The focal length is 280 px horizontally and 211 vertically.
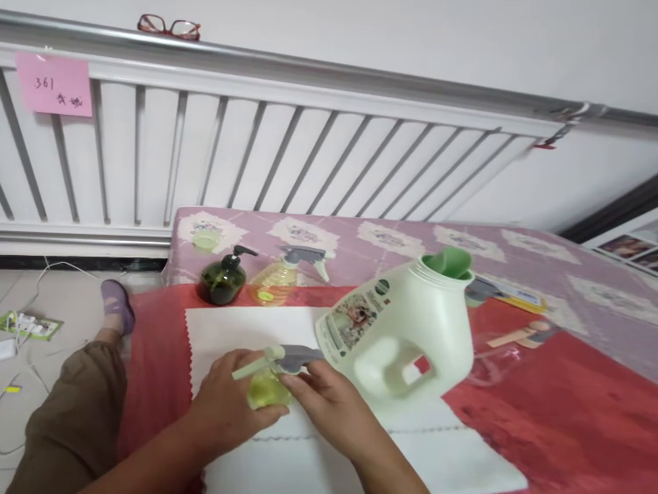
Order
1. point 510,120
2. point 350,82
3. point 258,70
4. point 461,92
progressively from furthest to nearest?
point 510,120 → point 461,92 → point 350,82 → point 258,70

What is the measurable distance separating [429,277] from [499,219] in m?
1.322

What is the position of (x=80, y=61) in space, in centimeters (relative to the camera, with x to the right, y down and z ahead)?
(-45.8, -49.8, 37.9)

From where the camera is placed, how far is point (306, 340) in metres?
0.529

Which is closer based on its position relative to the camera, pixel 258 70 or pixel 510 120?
pixel 258 70

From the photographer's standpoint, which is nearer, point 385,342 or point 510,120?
point 385,342

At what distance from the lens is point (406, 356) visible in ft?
1.515

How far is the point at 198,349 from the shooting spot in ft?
1.310

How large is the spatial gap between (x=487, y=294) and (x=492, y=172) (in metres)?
0.889

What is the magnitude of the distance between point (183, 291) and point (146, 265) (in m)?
2.302

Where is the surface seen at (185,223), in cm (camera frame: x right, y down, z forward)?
(-37.6, -8.3, 69.7)

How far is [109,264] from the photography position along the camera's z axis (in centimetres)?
92.3

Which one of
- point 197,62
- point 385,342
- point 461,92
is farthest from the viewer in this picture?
point 461,92

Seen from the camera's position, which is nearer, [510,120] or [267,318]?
[267,318]

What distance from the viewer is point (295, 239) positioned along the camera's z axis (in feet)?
2.762

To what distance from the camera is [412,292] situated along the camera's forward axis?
0.407 metres

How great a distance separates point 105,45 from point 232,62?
26.6 centimetres

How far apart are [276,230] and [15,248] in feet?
3.122

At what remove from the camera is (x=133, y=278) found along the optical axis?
96.8 cm

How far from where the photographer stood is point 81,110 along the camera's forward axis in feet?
1.422

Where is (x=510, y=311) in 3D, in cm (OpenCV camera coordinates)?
(37.1, 18.8, 88.3)

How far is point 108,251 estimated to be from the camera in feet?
2.783

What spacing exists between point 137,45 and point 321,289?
31.00 inches
